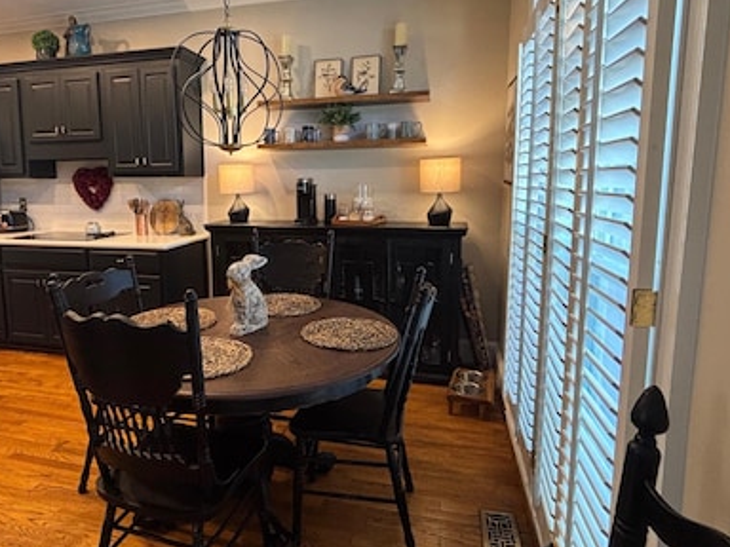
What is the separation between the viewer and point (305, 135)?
3645 mm

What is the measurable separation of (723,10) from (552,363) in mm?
1335

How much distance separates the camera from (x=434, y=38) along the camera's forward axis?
352cm

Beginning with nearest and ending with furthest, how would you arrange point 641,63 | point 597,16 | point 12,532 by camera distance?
point 641,63
point 597,16
point 12,532

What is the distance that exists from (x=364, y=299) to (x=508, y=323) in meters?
0.93

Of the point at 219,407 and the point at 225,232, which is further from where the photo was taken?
the point at 225,232

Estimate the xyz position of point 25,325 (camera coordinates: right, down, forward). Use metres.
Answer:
(-2.71, 0.41, 3.73)

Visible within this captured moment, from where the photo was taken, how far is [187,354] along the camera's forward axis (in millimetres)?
1268

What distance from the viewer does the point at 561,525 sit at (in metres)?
1.67

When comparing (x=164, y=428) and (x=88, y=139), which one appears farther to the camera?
(x=88, y=139)

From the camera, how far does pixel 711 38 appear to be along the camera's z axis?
2.73ft

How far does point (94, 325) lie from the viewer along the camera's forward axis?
125 cm

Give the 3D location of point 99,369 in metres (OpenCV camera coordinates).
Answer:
(-0.73, 0.26, 1.31)

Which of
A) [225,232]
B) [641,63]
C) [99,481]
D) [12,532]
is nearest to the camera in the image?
[641,63]

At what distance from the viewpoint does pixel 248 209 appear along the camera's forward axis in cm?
381

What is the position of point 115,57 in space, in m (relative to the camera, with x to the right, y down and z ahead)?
(-1.92, -1.65, 3.53)

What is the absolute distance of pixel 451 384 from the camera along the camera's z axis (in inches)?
125

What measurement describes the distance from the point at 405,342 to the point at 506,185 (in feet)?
6.21

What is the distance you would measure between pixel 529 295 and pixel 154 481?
1.69 metres

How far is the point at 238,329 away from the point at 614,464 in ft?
4.16

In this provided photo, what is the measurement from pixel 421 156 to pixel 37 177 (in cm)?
330

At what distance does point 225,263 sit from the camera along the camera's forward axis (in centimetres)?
352

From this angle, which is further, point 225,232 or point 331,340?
point 225,232
